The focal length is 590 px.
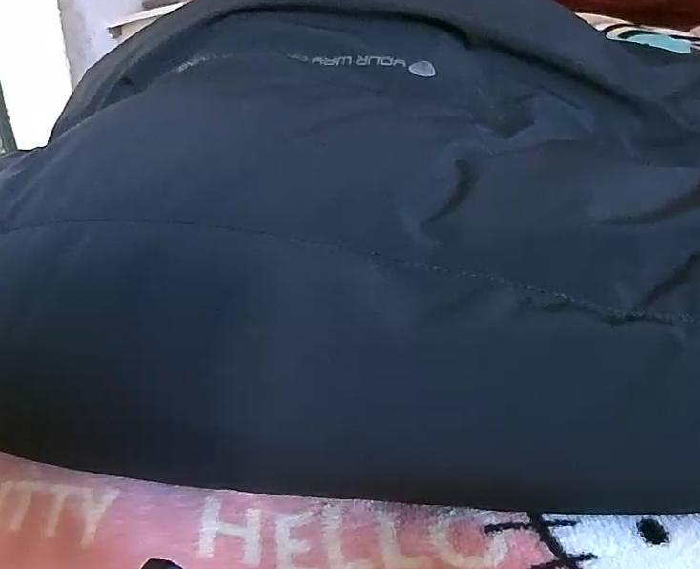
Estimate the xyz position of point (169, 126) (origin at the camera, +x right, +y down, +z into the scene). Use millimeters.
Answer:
(-65, -57, 197)

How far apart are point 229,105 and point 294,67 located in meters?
0.047

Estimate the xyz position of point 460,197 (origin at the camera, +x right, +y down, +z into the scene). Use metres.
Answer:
(0.030, -0.025, 0.163)

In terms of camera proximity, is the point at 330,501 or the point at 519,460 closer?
the point at 519,460

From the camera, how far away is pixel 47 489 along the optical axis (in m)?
0.209

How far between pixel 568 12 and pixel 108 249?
25.3 centimetres

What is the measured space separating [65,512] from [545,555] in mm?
177

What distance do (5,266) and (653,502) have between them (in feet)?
0.758

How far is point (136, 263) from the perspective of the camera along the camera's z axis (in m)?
0.172

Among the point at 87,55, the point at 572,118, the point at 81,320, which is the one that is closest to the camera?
the point at 81,320

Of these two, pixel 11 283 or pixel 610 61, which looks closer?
pixel 11 283

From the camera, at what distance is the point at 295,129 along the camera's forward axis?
186 millimetres

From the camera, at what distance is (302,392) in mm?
157

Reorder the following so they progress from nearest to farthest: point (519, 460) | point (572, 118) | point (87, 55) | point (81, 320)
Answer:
point (519, 460), point (81, 320), point (572, 118), point (87, 55)

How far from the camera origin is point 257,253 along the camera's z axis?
0.539ft

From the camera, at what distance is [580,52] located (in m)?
0.242

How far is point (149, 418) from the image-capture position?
17.3 cm

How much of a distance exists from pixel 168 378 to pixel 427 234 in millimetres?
86

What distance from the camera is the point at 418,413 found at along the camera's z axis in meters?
0.151

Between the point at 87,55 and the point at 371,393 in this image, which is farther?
the point at 87,55

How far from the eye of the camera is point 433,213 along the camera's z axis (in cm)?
16.1

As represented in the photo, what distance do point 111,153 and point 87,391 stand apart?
8.2 cm

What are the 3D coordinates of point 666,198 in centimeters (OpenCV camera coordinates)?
(9.7, -3.1, 16.4)
